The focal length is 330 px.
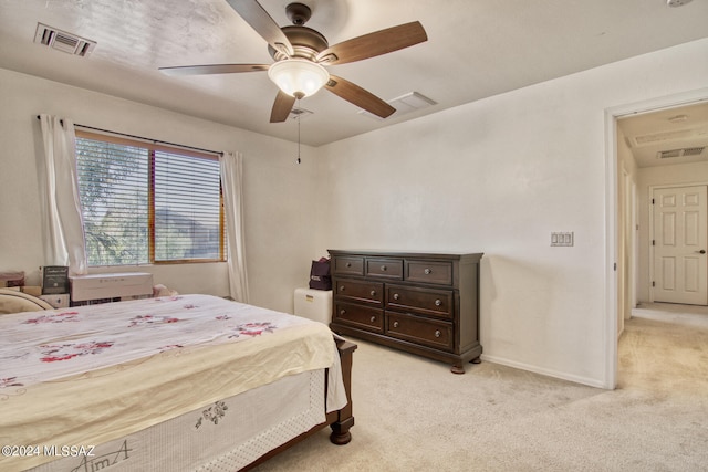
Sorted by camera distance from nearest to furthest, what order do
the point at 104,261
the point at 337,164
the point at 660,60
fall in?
the point at 660,60
the point at 104,261
the point at 337,164

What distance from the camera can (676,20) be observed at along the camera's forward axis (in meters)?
2.06

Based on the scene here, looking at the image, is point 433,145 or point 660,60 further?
point 433,145

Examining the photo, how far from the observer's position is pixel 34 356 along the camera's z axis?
1348 millimetres

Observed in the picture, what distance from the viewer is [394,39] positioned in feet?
5.44

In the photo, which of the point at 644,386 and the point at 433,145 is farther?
the point at 433,145

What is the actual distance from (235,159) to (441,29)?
9.01 ft

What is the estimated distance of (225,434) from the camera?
54.7 inches

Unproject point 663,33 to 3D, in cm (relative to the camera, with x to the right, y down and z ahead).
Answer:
(205, -134, 220)

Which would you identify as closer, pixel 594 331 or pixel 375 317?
pixel 594 331

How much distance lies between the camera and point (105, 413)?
3.56 ft

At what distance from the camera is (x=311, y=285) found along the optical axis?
439 cm

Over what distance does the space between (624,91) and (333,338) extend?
9.36ft

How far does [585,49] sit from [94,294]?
4.26 metres

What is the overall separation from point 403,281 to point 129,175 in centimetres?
293

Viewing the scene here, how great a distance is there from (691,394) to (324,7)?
12.0 ft

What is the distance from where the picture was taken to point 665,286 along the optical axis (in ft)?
19.5

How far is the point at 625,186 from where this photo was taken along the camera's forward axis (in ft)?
15.1

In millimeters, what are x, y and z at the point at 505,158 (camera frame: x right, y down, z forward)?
(1434, -735, 3148)

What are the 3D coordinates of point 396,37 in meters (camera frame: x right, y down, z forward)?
(0.21, -0.98, 1.64)

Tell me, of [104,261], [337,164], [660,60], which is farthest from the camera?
[337,164]

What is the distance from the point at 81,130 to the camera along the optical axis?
3.01 m

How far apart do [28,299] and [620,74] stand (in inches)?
187
